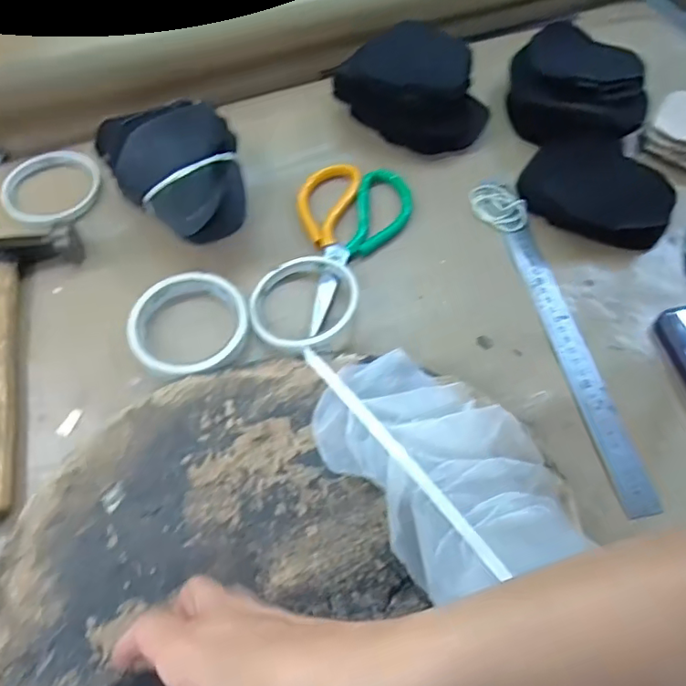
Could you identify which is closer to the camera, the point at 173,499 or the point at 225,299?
the point at 173,499

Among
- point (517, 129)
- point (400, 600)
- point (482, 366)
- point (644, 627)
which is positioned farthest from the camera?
point (517, 129)

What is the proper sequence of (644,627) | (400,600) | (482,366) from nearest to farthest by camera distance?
(644,627), (400,600), (482,366)

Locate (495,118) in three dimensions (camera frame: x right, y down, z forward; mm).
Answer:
(151, -222, 545)

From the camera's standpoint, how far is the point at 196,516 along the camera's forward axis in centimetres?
35.4

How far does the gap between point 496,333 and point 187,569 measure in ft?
0.918

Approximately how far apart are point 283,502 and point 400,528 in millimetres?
80

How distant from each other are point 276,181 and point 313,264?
0.112 metres

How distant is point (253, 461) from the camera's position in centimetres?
37.3

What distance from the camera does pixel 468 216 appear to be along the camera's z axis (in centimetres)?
49.0

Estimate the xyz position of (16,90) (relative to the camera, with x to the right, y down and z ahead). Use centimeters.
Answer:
(-30.9, -23.9, 52.3)

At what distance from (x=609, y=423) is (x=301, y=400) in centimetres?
22.2

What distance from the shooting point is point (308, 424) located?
0.384 meters

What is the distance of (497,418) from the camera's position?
1.194 ft

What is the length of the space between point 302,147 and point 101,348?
261 millimetres

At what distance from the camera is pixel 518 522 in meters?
0.340

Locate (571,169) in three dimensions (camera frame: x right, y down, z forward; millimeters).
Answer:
(210, -159, 506)

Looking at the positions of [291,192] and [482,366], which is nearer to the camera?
[482,366]

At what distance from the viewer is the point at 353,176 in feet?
1.644

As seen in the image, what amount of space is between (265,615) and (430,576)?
0.362 ft

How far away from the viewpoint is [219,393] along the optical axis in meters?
0.397

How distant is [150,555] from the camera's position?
34.3 centimetres

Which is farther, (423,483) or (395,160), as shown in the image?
(395,160)
